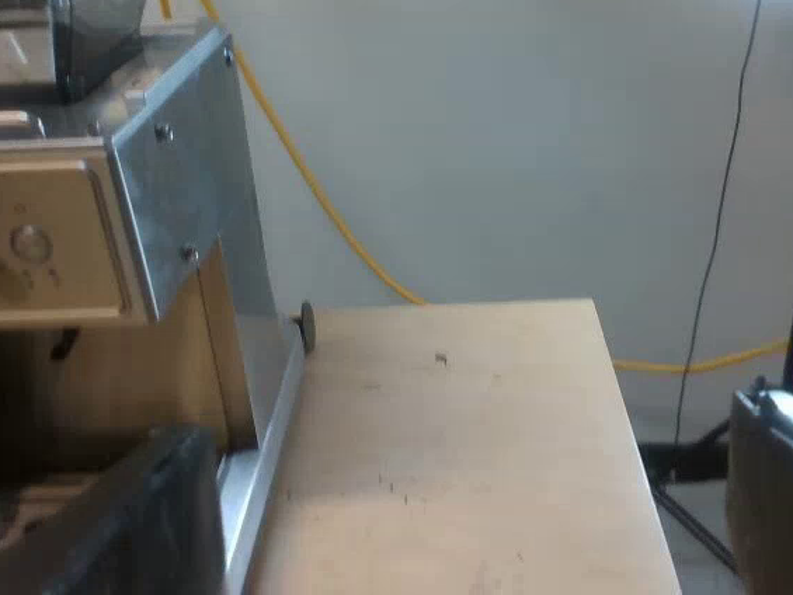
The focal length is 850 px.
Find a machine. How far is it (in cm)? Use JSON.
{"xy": [139, 322], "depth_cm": 44.3}
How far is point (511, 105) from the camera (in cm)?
122.8
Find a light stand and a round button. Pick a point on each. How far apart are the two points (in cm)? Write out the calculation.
Light stand: at (701, 460), depth ≈ 158.1 cm
Round button: at (30, 243), depth ≈ 41.7 cm
Offset in the image plane ≈ 74.3 cm
Depth offset = 158.1 - 41.7 = 116.4 cm
Distance = √(offset in the image plane² + depth offset²) = √(74.3² + 116.4²) = 138.1 cm
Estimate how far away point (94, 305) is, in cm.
43.6
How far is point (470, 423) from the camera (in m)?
0.721
